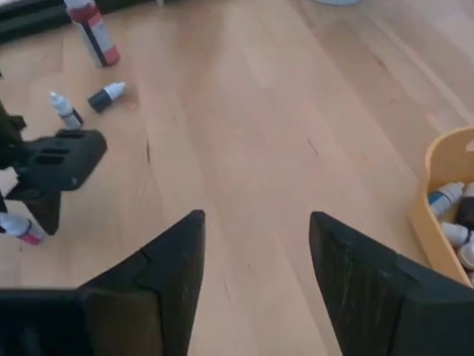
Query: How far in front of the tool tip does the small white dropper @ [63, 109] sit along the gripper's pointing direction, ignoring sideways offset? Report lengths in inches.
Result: To be level with the small white dropper @ [63, 109], the gripper must still advance 10.2 inches.
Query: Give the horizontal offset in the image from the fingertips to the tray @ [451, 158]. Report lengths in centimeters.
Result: To line the gripper up with the tray @ [451, 158], it needs to move 16.3 centimeters right.
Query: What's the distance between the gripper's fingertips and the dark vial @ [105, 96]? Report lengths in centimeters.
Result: Measured at the fingertips, my distance to the dark vial @ [105, 96] is 33.2 centimeters.
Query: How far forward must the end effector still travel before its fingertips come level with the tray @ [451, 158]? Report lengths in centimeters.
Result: Ignoring sideways offset, the tray @ [451, 158] is ahead of the fingertips along the gripper's pointing direction by 14.0 centimeters.
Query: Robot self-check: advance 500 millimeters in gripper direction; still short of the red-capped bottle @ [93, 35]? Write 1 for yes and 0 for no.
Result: 0
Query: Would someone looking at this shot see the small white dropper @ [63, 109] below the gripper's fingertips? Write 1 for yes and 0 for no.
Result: 0.
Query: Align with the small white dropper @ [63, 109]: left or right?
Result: With respect to the fingers, the small white dropper @ [63, 109] is located on the left.
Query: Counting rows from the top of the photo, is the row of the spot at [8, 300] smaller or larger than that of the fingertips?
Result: The row number is larger for the spot at [8, 300].
